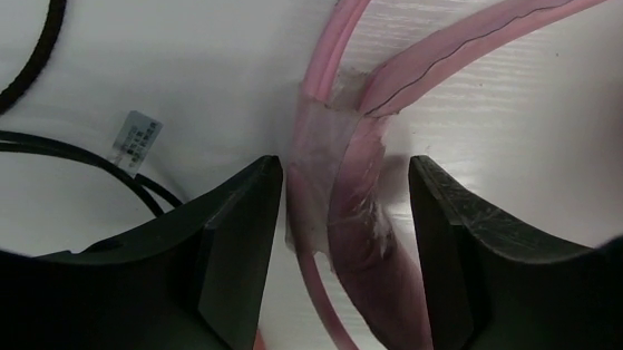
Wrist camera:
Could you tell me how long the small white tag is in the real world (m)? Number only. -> 0.020
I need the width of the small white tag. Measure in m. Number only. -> 0.010
